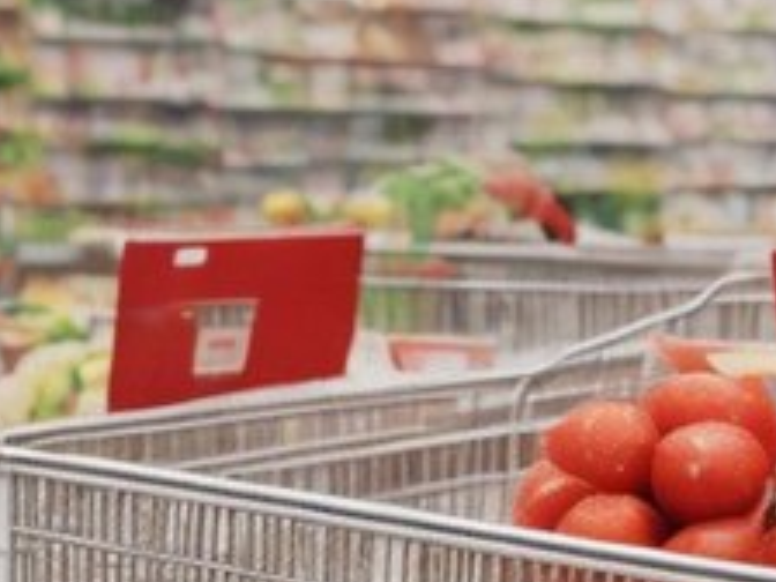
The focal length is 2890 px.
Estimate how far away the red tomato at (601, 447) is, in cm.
245.1
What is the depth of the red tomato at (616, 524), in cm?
239.5
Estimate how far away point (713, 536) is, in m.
2.35
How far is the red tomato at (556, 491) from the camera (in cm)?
246.7
